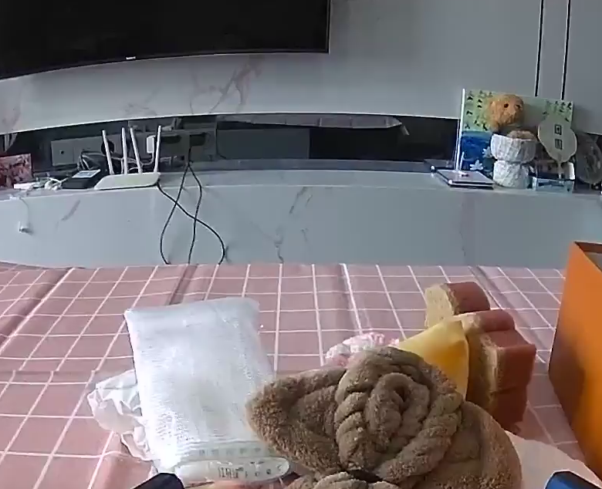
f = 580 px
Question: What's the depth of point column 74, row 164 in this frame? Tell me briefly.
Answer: The depth is 1.89 metres.

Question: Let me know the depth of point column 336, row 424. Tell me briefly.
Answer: Maybe 0.28 metres.

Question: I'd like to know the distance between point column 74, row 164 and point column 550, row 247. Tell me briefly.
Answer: Somewhere around 1.60 metres.

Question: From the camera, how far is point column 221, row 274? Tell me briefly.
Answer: Depth: 0.68 metres.

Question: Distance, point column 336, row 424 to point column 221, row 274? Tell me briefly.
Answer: Estimated: 0.42 metres.

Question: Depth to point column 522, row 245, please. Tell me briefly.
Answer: That's 1.69 metres.

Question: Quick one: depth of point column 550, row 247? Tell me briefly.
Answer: I'd say 1.70 metres.

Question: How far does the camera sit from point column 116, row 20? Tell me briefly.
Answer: Estimated at 1.67 metres.

